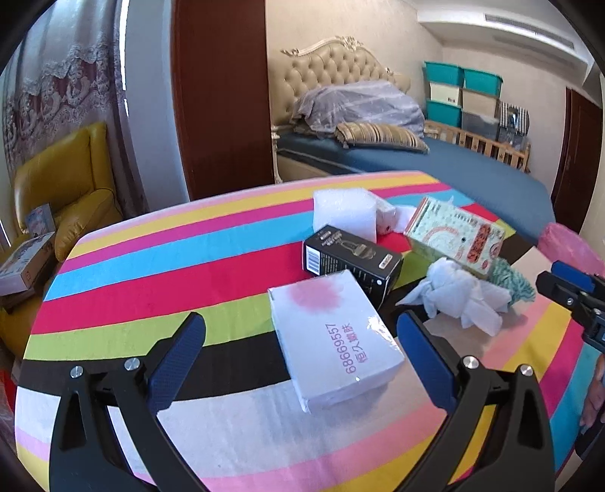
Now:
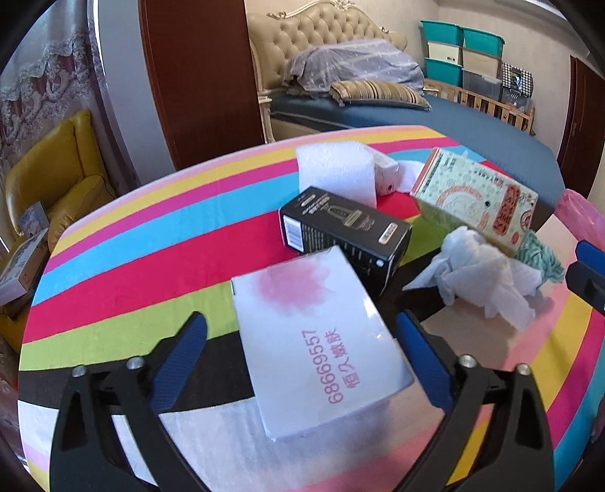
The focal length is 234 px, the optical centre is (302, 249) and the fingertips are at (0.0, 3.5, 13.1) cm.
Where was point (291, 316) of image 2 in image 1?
[317, 314]
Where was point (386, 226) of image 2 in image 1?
[384, 256]
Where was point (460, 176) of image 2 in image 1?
[443, 218]
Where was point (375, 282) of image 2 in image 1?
[375, 298]
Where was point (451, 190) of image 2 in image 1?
[435, 229]
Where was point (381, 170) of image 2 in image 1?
[381, 213]
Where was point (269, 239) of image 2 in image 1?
[291, 264]
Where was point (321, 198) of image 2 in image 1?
[335, 234]
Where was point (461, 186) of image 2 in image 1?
[443, 226]
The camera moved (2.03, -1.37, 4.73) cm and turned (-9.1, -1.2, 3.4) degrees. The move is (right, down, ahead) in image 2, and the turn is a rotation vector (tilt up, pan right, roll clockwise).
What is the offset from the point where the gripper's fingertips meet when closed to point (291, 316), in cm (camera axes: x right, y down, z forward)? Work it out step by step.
Same point in image 1: (317, 314)
Lens distortion: small
With the camera's turn undone = (317, 314) rotated by (9.1, 1.2, -3.4) degrees = (324, 274)
Disparity in y = 274 - 316 = -42 px
Pixels from centre = 274 - 249 = 25 px
Depth = (focal length * move down - pixels from centre * move ahead) / disparity = (234 * (-1.37) - 25 * 4.73) / (-42) = (-320.58 - 118.25) / (-42) = -438.83 / (-42) = 10.4 cm
Right of the camera = (x - centre x) * depth / focal length = (291 - 302) * 10.4 / 234 = -0.5 cm
Down from the camera = (y - centre y) * depth / focal length = (316 - 249) * 10.4 / 234 = 3.0 cm
From the fingertips = (right, down, depth) - fingertips = (-0.5, 3.0, 10.4) - (0.0, 3.5, 13.1) = (-0.5, -0.5, -2.7) cm
Would closing now pinch that exact spot? maybe
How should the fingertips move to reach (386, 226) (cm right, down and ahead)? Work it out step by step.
Same point in image 1: (384, 256)
Lens distortion: too large to triangulate
Depth: about 14.1 cm
Right of the camera: about 5.3 cm
Down from the camera: about -1.4 cm
From the fingertips = (right, down, depth) - fingertips = (5.3, -1.4, 14.1) - (0.0, 3.5, 13.1) = (5.3, -4.9, 1.0) cm
Would closing now pinch that exact spot? no
